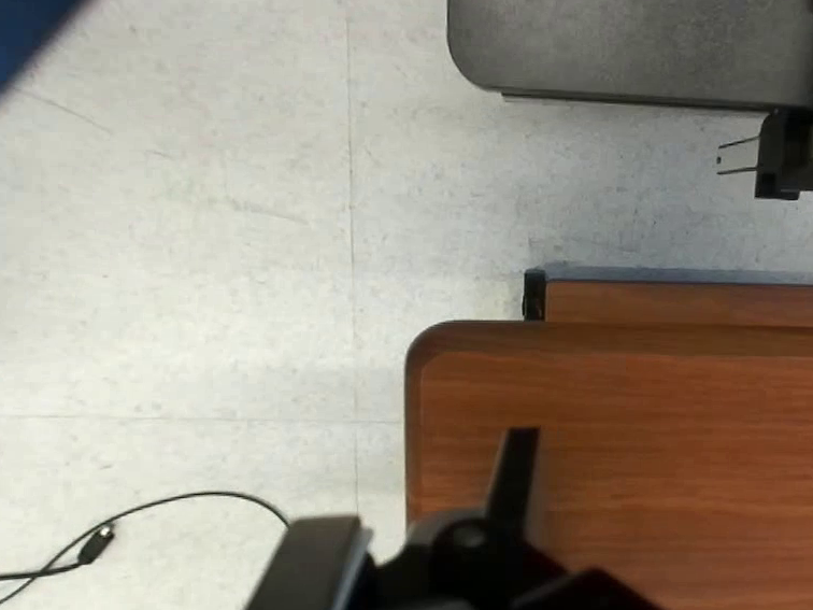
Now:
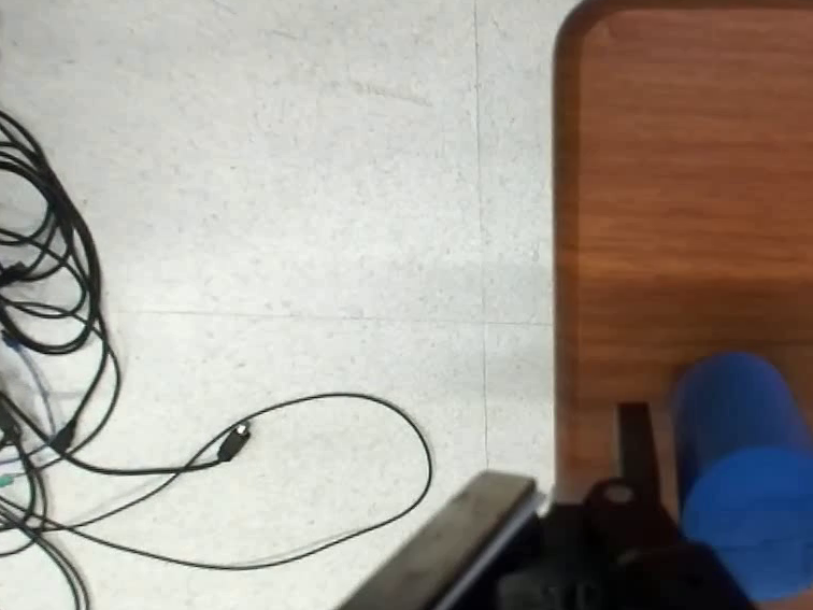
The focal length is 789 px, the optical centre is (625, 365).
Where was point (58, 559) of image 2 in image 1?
out of view
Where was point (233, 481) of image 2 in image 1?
[94, 583]
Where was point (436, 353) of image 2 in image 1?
[309, 451]
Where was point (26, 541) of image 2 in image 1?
out of view
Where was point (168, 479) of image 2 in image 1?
[22, 584]
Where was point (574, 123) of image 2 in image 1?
[415, 418]
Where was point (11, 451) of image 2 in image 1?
out of view
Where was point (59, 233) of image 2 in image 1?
out of view
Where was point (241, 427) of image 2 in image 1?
[104, 529]
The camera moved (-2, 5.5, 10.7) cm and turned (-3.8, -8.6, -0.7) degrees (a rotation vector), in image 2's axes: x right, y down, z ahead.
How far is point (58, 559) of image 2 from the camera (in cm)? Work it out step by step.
In image 1: out of view, so can't triangulate
Depth by eye ≈ 115.0 cm
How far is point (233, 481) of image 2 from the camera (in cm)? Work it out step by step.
In image 1: (94, 583)
Lens distortion: small
Corrected for the turn = (94, 583) rotated by (3.8, 8.6, 0.7) degrees = (256, 507)
Parallax in y = 507 - 481 = 26 px
Pixels from centre = 507 - 365 = 142 px
Depth = (focal length * move down - pixels from centre * move ahead) / parallax = (789 * 5.5 - 142 * 10.7) / 26 = (4339.5 - 1519.4) / 26 = 2820.1 / 26 = 108.5 cm
